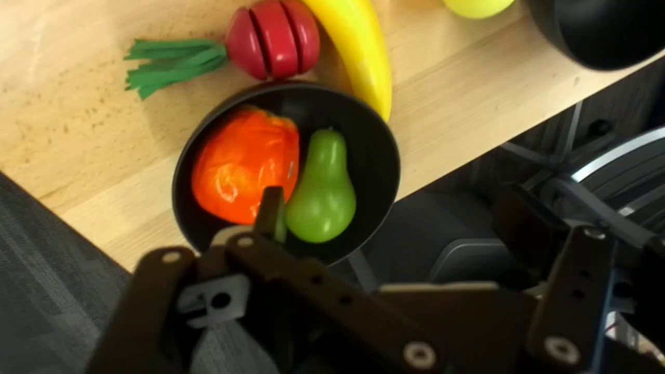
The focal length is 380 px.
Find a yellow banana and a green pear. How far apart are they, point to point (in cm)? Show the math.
Yellow banana: pixel (347, 16), depth ≈ 24.4 cm
Green pear: pixel (322, 201), depth ≈ 30.1 cm
Difference in the image plane ≈ 12.2 cm
Depth difference = 30.1 - 24.4 = 5.7 cm
Distance = √(difference in the image plane² + depth difference²) = √(12.2² + 5.7²) = 13.5 cm
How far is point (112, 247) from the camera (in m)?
0.329
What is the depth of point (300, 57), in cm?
24.6
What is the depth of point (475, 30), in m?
0.316
